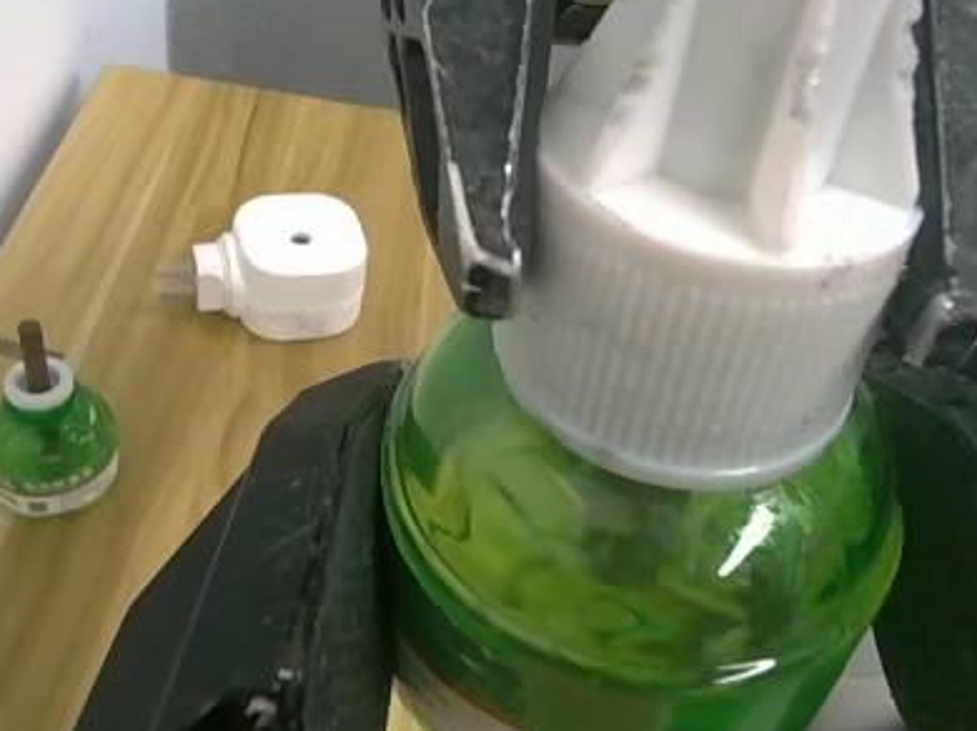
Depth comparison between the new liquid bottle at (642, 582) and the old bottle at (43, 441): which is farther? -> The old bottle
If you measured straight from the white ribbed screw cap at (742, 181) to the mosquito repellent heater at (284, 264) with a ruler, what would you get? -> 359 mm
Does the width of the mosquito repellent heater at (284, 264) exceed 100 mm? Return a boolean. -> False
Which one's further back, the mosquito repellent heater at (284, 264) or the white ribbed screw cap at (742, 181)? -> The mosquito repellent heater
